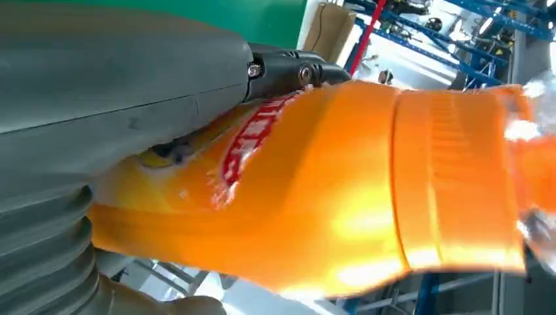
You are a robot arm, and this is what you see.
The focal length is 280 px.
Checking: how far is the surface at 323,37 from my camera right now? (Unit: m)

1.049

